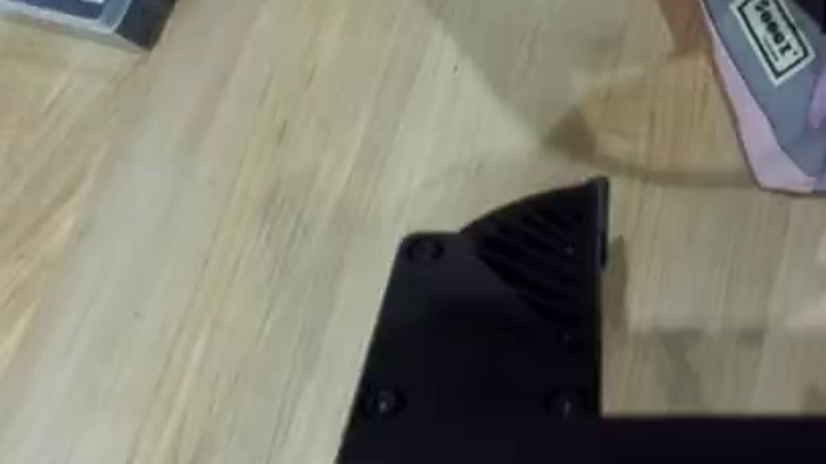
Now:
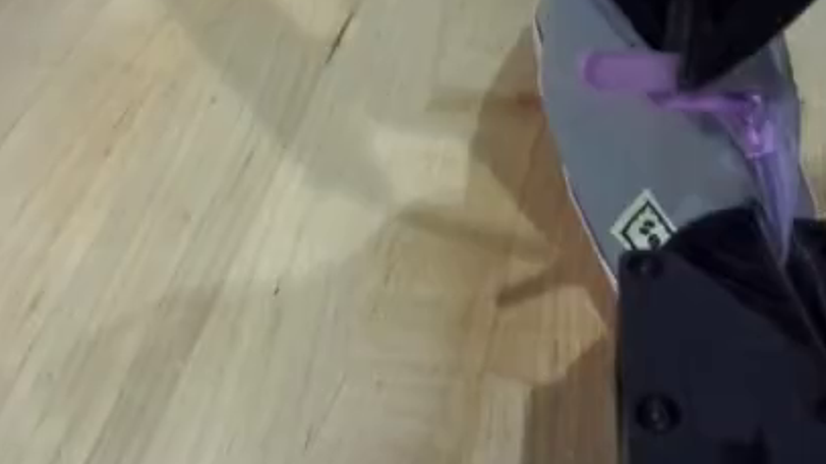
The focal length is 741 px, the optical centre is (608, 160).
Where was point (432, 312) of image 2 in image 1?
[564, 83]
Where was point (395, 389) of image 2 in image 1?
[537, 137]
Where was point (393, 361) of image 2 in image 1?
[536, 117]
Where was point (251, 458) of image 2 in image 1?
[444, 177]
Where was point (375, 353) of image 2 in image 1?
[523, 111]
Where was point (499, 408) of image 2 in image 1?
[611, 153]
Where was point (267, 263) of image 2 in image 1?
[449, 46]
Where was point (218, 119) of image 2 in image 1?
out of view
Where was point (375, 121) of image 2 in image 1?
out of view
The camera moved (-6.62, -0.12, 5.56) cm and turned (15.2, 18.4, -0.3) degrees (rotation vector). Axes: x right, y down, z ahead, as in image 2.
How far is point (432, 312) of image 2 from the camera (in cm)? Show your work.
Match in image 1: (564, 83)
Lens distortion: small
Corrected for the turn = (564, 83) rotated by (-15.2, -18.4, 0.3) degrees = (309, 283)
Disparity in x = 309 - 432 = -123 px
Pixels from centre = 309 - 608 = -299 px
Depth = (focal length * move right - pixels from centre * move ahead) / disparity = (741 * (-6.62) - (-299) * 5.56) / (-123) = (-4905.42 - (-1662.44)) / (-123) = -3242.98 / (-123) = 26.4 cm
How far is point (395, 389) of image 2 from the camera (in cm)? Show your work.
Match in image 1: (537, 137)
Lens distortion: small
Corrected for the turn = (537, 137) rotated by (-15.2, -18.4, 0.3) degrees = (272, 345)
Disparity in x = 272 - 395 = -123 px
Pixels from centre = 272 - 608 = -336 px
Depth = (focal length * move right - pixels from centre * move ahead) / disparity = (741 * (-6.62) - (-336) * 5.56) / (-123) = (-4905.42 - (-1868.16)) / (-123) = -3037.26 / (-123) = 24.7 cm
